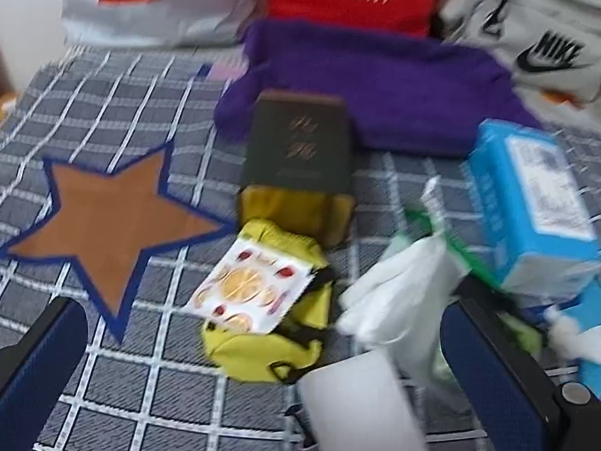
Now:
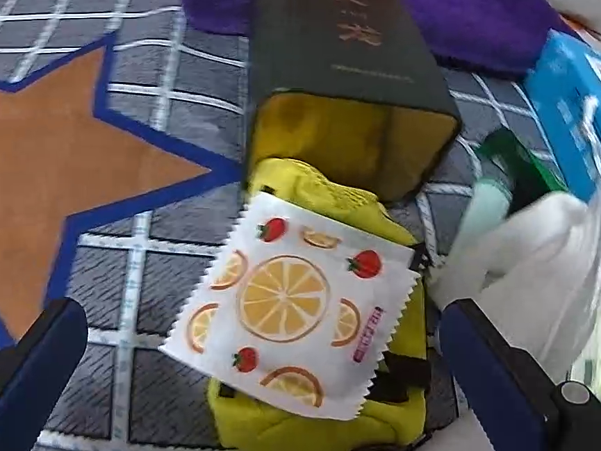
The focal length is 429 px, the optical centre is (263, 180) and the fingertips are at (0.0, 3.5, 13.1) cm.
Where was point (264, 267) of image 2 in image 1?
[236, 271]
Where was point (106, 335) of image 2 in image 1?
[157, 306]
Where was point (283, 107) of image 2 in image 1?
[254, 192]
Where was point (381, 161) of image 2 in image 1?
[325, 223]
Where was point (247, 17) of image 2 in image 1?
[254, 130]
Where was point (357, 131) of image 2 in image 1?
[304, 206]
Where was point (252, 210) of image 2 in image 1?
[236, 245]
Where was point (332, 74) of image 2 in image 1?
[280, 176]
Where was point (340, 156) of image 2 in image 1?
[294, 219]
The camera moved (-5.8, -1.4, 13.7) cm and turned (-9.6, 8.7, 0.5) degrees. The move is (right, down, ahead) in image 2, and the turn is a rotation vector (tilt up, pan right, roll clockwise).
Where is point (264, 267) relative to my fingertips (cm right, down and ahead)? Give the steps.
In image 1: (236, 271)
Lens distortion: small
With the camera's turn undone = (236, 271) rotated by (9.6, -8.7, -0.5) degrees = (171, 199)
Parallax in x = 171 − 264 = -93 px
Pixels from centre = 171 − 263 = -92 px
Depth = (focal length × move right − pixels from centre × move ahead) ÷ parallax = (429 × (-5.8) − (-92) × 13.7) ÷ (-93) = (-2488.2 − (-1260.4)) ÷ (-93) = -1227.8 ÷ (-93) = 13.2 cm
Right of the camera = (x − centre x) × depth ÷ focal length = (264 − 263) × 13.2 ÷ 429 = 0.0 cm
Down from the camera = (y − centre y) × depth ÷ focal length = (267 − 180) × 13.2 ÷ 429 = 2.7 cm
Offset = (right, down, depth) − fingertips = (0.0, 2.7, 13.2) − (0.0, 3.5, 13.1) = (0.0, -0.8, 0.1) cm
Between the fingers? yes
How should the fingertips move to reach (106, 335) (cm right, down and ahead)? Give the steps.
In image 1: (157, 306)
Lens distortion: significant, but it mostly cancels in the depth
With the camera's turn undone = (157, 306) rotated by (9.6, -8.7, -0.5) degrees = (90, 236)
Parallax in y = 236 − 335 = -99 px
Pixels from centre = 236 − 180 = 56 px
Depth = (focal length × move down − pixels from centre × move ahead) ÷ parallax = (429 × (-1.4) − 56 × 13.7) ÷ (-99) = (-600.6 − 767.2) ÷ (-99) = -1367.8 ÷ (-99) = 13.8 cm
Right of the camera ≈ -5.6 cm
Down from the camera ≈ 5.5 cm
Offset = (right, down, depth) − fingertips = (-5.6, 5.5, 13.8) − (0.0, 3.5, 13.1) = (-5.6, 2.0, 0.7) cm
Between the fingers? no
